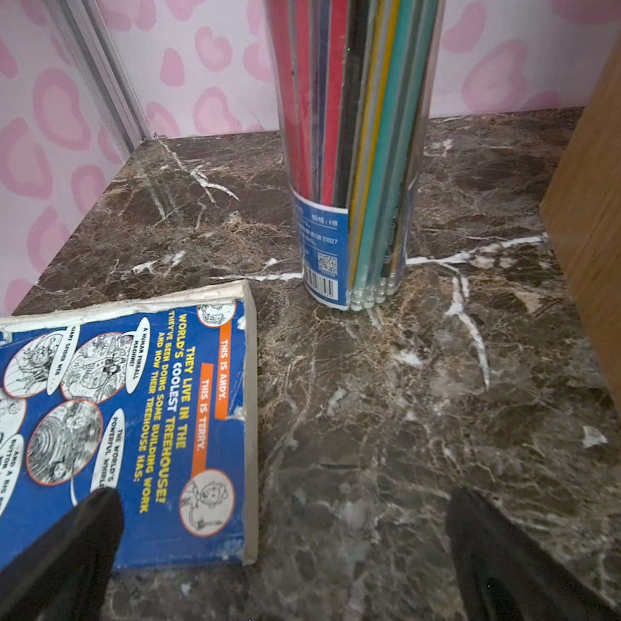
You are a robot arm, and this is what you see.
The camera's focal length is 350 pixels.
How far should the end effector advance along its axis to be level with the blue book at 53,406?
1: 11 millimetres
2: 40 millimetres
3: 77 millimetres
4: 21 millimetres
3
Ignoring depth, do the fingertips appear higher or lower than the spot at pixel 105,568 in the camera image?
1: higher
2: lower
1
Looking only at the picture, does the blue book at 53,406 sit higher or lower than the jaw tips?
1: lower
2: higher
2
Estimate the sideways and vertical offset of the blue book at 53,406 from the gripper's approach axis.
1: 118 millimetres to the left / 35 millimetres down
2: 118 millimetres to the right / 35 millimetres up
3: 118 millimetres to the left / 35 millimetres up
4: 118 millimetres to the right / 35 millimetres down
1
